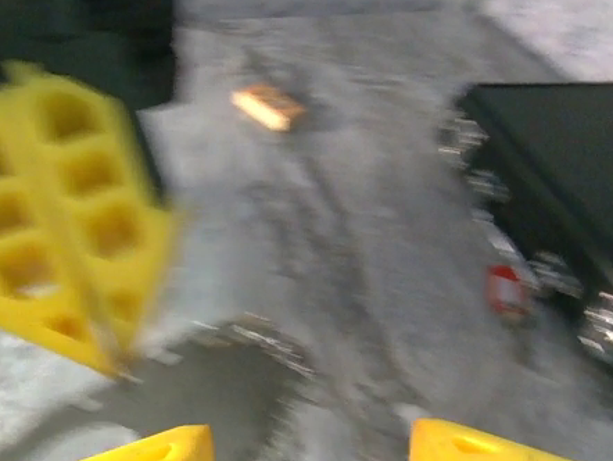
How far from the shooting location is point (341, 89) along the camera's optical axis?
57.6 centimetres

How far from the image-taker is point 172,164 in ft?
1.482

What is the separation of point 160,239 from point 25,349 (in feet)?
0.799

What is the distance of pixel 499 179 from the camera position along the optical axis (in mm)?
426

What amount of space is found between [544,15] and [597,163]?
0.391 metres

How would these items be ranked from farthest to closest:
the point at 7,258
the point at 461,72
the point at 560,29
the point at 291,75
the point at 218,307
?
the point at 560,29, the point at 461,72, the point at 291,75, the point at 218,307, the point at 7,258

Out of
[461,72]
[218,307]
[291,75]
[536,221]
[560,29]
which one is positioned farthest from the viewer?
[560,29]

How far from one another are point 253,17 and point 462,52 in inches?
10.71

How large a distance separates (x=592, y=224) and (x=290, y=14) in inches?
20.29

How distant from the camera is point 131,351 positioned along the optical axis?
11.7cm

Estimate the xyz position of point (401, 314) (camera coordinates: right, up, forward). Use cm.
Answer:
(6.5, -5.8, 37.0)

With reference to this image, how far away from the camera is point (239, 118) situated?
51.1cm

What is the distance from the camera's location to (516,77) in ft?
2.168

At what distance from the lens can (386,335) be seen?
0.357 metres

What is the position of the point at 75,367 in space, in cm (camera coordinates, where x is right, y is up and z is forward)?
(-13.3, -7.9, 30.9)

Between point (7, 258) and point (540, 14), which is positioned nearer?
point (7, 258)

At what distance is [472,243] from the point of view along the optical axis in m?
0.431

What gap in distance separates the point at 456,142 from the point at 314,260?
176mm

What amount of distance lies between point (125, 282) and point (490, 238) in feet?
1.223

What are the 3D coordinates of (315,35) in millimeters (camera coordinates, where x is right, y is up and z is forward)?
(11, 236, 661)

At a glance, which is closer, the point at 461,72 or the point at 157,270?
the point at 157,270

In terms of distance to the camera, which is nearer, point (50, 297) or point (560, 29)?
point (50, 297)

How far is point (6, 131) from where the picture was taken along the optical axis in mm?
107
